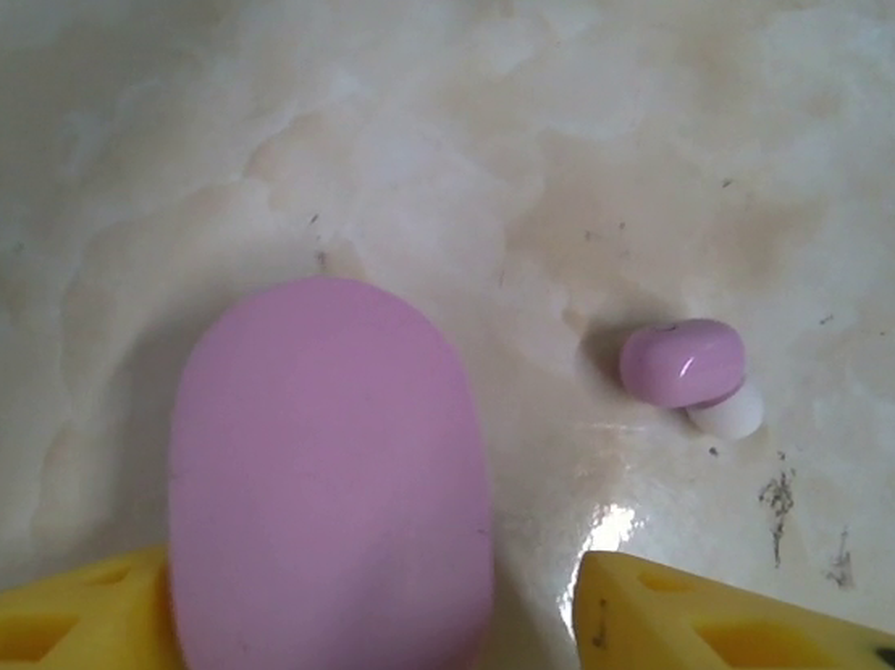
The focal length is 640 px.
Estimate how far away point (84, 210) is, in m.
0.107
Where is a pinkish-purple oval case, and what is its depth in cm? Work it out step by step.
Position in the image: (331, 501)
Edges: (170, 504), (488, 504)
Span in pixels = 488 - 170 = 318 px
Physical span ≈ 3.9 cm
Depth = focal length · physical span / span in pixels = 640 · 3.9 / 318 = 7.8 cm
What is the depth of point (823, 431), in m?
0.121
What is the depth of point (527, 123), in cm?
12.5
